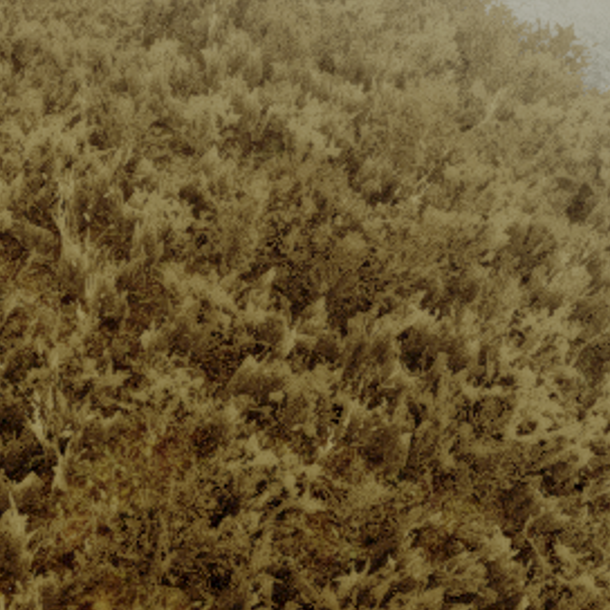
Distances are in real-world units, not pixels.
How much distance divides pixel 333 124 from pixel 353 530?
2.80 m

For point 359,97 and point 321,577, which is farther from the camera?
point 359,97

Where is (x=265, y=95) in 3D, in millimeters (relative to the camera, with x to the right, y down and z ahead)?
(-282, -1535, 5072)

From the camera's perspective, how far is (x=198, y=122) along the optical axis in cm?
465

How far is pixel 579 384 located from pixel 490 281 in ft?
2.77

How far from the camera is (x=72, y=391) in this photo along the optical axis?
333cm

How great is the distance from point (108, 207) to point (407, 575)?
254 cm

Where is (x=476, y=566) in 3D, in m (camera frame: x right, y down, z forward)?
(0.79, 1.18, 3.41)

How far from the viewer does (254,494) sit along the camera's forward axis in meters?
3.51

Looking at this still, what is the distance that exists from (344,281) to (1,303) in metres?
1.81

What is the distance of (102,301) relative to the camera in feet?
12.4

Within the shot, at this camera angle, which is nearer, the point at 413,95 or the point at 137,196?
the point at 137,196

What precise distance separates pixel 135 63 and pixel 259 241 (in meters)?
1.82

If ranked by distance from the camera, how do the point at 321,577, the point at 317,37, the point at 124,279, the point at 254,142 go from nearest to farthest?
the point at 321,577
the point at 124,279
the point at 254,142
the point at 317,37

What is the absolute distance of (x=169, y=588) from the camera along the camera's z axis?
3137 millimetres

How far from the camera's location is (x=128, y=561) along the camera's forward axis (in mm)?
3148

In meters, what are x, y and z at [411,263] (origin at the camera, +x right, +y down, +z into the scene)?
(0.67, -0.28, 4.50)

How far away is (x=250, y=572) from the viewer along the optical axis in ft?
9.51

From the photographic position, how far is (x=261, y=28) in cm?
595

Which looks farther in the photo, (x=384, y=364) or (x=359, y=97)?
(x=359, y=97)

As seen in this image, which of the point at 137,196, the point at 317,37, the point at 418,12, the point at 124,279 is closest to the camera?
the point at 124,279

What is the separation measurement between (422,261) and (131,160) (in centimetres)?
196

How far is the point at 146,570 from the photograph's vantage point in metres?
3.15
